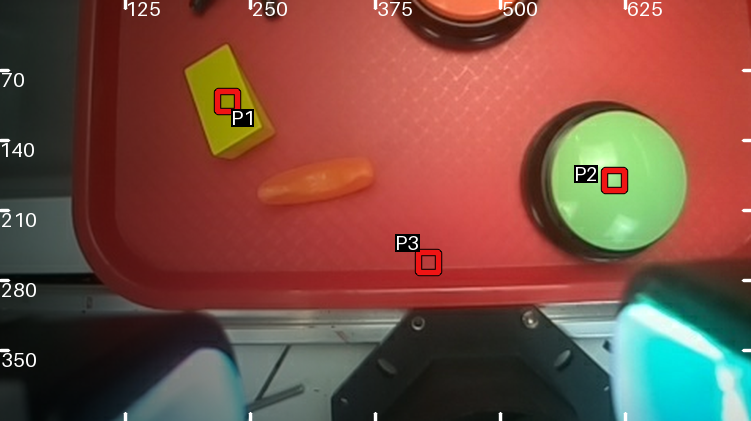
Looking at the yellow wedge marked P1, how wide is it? approximately 1.3 inches
